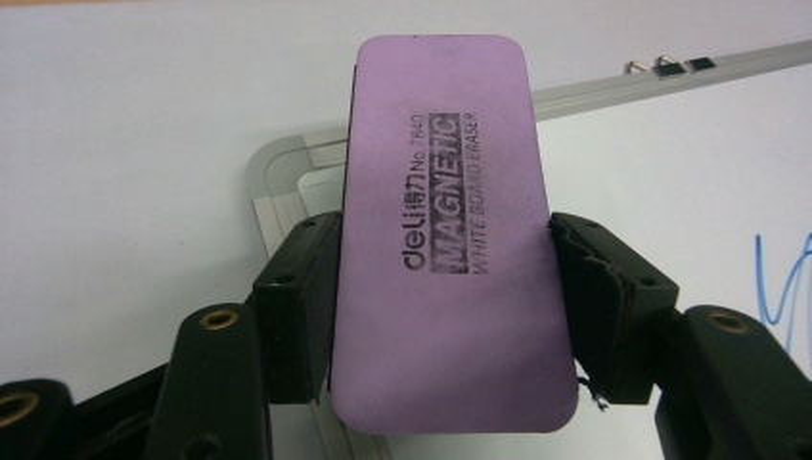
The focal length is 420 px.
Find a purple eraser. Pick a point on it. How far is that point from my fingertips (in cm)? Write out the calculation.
Where the fingertips would meet: at (441, 258), depth ≈ 11.4 cm
Purple eraser: at (454, 365), depth ≈ 8.3 cm
Ahead = object depth − fingertip depth = 8.3 − 11.4 = -3.1 cm
Right of the fingertips ≈ 0.0 cm
Down from the fingertips ≈ 1.9 cm
Straight-line distance = √(ahead² + right² + down²) = √((-3.1)² + 0.0² + 1.9²) = 3.6 cm
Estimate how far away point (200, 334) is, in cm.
6.3
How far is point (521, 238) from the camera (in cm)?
9.3
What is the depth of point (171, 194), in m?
0.157
